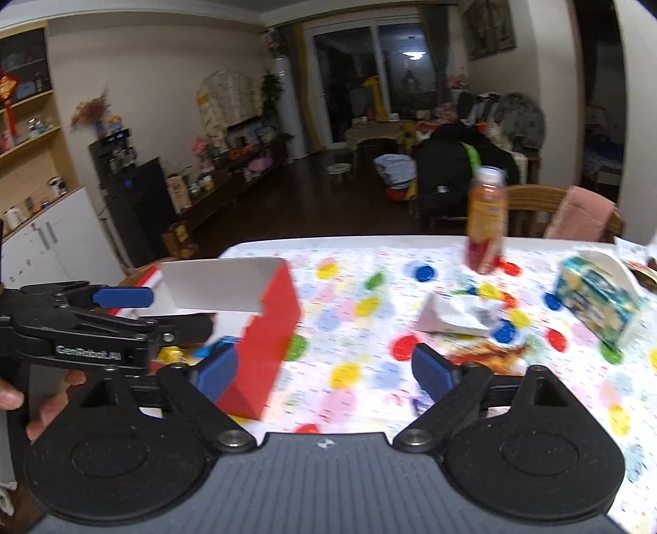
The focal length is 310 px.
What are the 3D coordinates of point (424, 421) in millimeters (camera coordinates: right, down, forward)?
(23, 33, 62)

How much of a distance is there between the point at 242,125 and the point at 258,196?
1145 millimetres

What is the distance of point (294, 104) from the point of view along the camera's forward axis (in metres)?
4.202

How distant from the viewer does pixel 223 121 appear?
3105mm

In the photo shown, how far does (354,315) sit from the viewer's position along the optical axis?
18.61 inches

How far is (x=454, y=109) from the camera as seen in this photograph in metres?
3.555

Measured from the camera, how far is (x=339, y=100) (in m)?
4.292

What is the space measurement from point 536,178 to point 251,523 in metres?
2.198

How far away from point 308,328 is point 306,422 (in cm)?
16.3

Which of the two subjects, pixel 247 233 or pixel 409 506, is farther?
pixel 247 233

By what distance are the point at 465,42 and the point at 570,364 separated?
4493 mm

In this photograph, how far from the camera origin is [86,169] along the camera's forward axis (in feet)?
5.683

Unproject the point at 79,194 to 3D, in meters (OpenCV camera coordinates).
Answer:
(-1.554, -0.506, 1.445)

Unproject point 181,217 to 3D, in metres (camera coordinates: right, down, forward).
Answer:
(-1.208, -0.477, 2.382)

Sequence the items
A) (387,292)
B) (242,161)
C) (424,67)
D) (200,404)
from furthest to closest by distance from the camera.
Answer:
(424,67)
(242,161)
(387,292)
(200,404)

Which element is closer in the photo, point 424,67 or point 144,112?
point 144,112

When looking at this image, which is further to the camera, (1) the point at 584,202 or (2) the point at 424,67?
(2) the point at 424,67

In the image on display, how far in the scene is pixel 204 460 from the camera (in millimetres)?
47

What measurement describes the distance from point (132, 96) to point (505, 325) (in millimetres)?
2983

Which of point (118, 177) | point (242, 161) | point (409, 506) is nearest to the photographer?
point (409, 506)

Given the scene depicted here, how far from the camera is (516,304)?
413 mm

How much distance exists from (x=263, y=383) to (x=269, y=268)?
17.5 cm

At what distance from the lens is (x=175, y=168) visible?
2.638 metres
